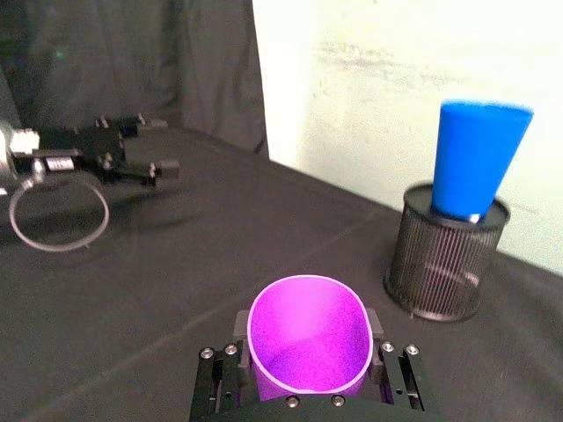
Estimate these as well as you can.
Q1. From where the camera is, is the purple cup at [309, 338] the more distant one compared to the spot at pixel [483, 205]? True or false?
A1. False

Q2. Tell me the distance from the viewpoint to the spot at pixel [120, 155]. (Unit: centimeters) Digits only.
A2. 35.3

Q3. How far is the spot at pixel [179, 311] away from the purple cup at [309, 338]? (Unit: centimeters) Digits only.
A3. 16.9

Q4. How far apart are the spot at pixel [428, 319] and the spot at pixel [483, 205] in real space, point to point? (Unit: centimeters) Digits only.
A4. 11.0

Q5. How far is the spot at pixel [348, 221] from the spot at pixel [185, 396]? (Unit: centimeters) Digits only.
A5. 29.7

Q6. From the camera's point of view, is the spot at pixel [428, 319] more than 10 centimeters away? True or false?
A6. True

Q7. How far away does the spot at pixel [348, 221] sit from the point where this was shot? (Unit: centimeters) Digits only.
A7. 46.1

